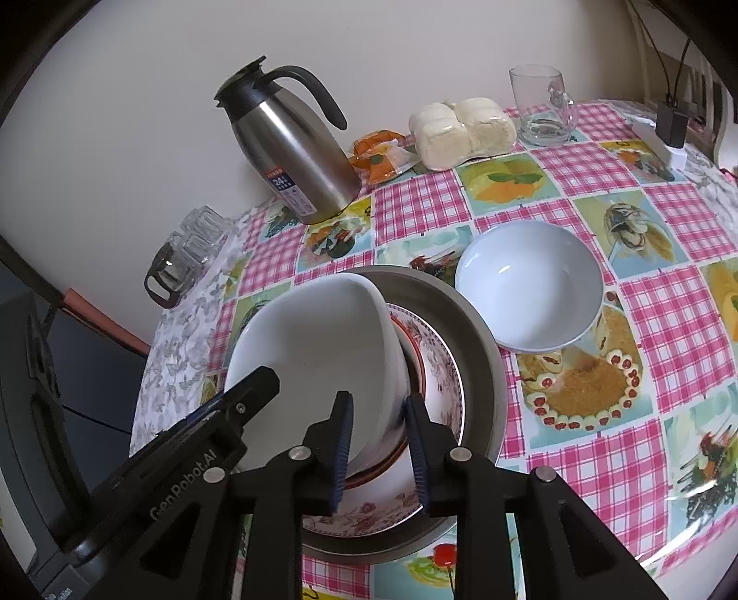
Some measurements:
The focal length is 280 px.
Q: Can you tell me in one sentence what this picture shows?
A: A black robot gripper reaches toward a white bowl stacked with other dishes in a metal basin, on a table with a pink checked and food-patterned cloth.
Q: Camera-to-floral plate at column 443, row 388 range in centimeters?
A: Looks like 18.0cm.
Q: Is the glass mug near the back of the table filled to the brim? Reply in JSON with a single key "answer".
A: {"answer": "no"}
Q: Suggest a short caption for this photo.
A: Robot gripper over stacked dishes
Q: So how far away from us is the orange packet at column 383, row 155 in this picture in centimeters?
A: Its depth is about 36.9cm.
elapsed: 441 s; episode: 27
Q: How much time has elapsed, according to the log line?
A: 441 s
